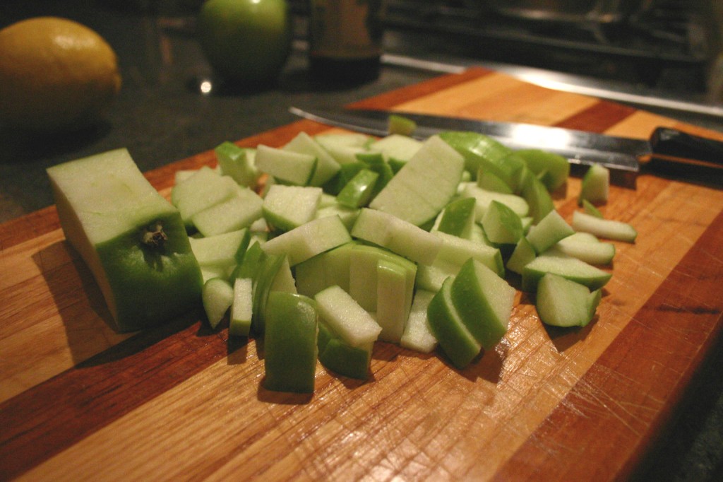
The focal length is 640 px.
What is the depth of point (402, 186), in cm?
28.2
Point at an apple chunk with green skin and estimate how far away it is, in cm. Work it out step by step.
Location: (127, 239)
Endpoints: (78, 159), (175, 315)
Span in pixels = √((175 − 78)² + (315 − 159)²) = 184 px
Real span ≈ 6.5 cm
Distance = focal length × real span ÷ span in pixels = 640 × 6.5 ÷ 184 = 22.6 cm
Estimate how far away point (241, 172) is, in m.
0.310
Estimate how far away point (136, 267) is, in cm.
22.1
